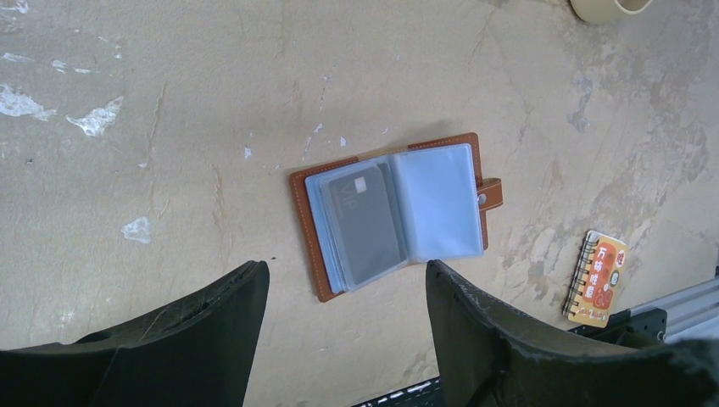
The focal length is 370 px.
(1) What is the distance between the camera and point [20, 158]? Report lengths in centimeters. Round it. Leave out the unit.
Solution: 20
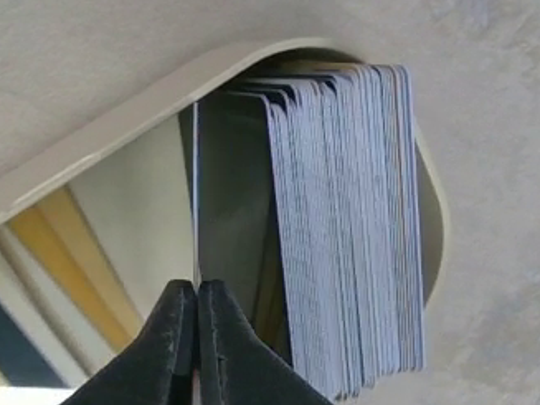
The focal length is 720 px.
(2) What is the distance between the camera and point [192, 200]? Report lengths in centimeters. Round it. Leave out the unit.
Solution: 21
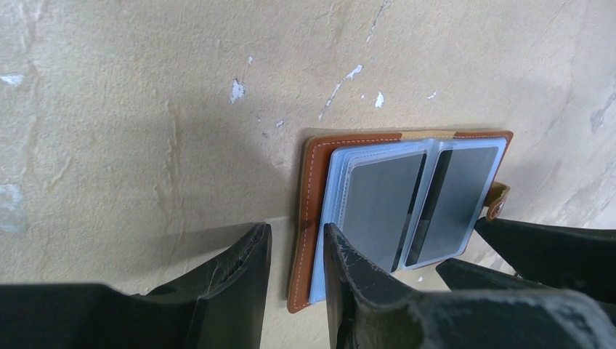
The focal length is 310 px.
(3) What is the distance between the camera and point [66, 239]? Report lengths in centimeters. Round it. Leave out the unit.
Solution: 11
